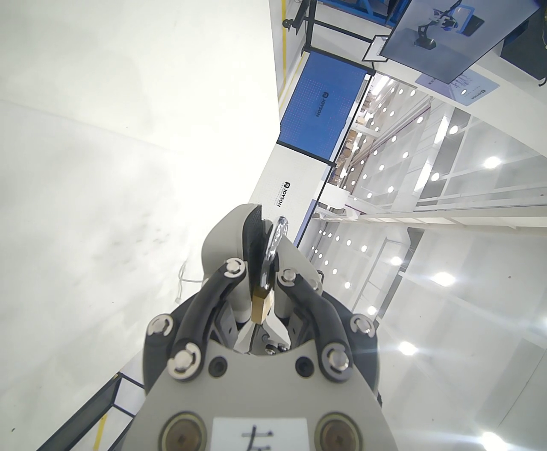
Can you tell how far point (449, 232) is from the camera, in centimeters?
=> The depth is 652.5 centimeters.
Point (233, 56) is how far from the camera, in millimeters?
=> The camera is 219 millimeters from point (233, 56).
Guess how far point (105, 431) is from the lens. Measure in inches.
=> Close to 77.4 inches.
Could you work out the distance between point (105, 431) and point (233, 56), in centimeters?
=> Approximately 344.5 centimeters.
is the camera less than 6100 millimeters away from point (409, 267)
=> nope
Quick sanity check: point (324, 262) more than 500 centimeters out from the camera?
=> yep
